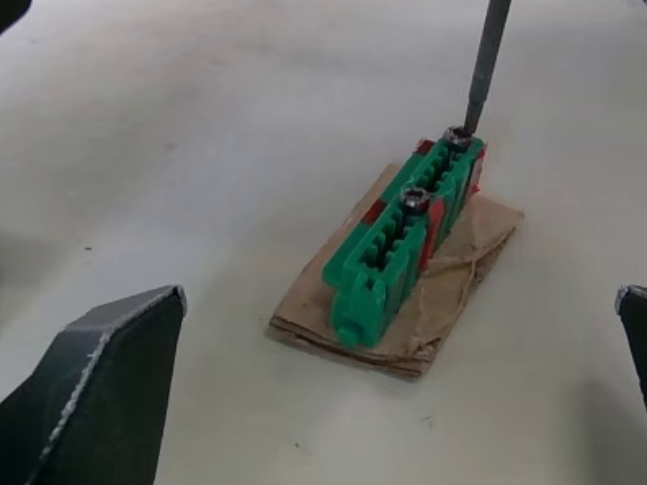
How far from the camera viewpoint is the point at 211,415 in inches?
3.78

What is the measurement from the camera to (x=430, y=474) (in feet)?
0.293

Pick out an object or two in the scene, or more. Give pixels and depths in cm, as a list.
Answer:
- small green-and-tan block (399, 244): 10.1 cm

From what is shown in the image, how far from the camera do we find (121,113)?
15.3cm

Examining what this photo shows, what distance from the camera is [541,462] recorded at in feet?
0.297

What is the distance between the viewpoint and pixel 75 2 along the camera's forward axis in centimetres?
19.4

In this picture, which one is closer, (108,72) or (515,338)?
(515,338)

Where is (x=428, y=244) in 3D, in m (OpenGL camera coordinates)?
(0.018, 0.000, -0.108)

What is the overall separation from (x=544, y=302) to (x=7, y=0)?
3.66 inches

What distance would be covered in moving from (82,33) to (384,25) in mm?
85

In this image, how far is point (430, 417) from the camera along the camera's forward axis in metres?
0.096

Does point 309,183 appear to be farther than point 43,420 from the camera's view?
Yes

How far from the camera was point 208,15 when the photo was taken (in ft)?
0.621

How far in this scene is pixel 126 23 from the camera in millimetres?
185

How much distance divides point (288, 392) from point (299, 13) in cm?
13.0

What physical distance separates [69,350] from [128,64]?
0.113 meters

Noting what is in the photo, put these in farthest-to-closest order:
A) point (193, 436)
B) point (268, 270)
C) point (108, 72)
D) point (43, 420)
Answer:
1. point (108, 72)
2. point (268, 270)
3. point (193, 436)
4. point (43, 420)

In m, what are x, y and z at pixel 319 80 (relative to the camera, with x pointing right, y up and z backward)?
(-0.001, 0.041, -0.165)
